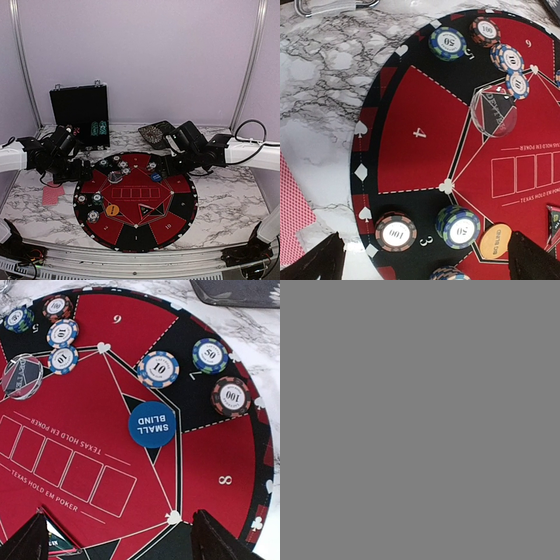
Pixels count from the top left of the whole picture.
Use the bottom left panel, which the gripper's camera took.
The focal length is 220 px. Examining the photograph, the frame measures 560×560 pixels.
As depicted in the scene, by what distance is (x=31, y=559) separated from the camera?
0.07 metres

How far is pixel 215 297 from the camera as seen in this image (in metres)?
0.24

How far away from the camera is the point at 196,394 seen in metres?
0.23

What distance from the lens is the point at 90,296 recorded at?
26.8 cm

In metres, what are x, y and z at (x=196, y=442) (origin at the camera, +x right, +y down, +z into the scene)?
(0.058, 0.023, 0.223)

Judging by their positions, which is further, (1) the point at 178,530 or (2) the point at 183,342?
(2) the point at 183,342

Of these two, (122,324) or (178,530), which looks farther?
(122,324)

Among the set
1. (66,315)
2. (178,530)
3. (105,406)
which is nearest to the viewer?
(178,530)

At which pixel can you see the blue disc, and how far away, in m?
(152, 423), 0.226 m

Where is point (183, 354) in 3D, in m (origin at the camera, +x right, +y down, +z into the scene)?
(0.050, -0.073, 0.241)

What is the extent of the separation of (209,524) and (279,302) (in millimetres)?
296

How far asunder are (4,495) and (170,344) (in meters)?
0.27

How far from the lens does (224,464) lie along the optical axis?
216mm

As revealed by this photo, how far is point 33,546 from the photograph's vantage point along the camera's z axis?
72 mm

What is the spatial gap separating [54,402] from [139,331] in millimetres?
131

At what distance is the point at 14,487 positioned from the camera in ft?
0.75

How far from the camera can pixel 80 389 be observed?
0.797 ft

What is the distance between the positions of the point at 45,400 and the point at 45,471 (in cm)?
8.3
